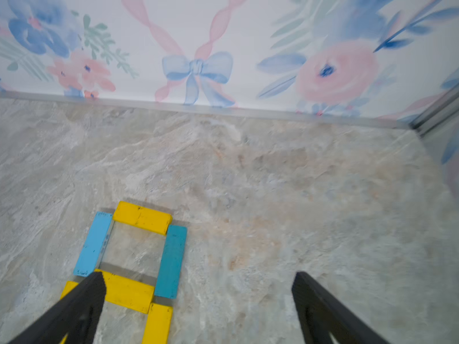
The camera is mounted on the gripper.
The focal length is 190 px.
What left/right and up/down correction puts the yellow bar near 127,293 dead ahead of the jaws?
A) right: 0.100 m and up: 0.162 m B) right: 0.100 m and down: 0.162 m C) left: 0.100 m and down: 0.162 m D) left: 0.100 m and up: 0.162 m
C)

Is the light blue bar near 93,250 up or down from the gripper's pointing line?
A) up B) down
B)

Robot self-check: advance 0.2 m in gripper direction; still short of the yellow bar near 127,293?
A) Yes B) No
B)

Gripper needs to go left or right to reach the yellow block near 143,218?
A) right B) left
B)

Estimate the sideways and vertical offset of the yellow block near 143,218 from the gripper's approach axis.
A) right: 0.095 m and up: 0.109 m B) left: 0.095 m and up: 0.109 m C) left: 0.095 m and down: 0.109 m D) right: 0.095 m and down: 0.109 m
C)

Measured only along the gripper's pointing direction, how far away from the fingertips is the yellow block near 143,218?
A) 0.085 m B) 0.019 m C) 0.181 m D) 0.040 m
C)

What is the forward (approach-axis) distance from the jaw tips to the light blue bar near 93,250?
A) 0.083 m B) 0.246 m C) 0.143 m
C)

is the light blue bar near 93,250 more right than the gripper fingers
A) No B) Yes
A)

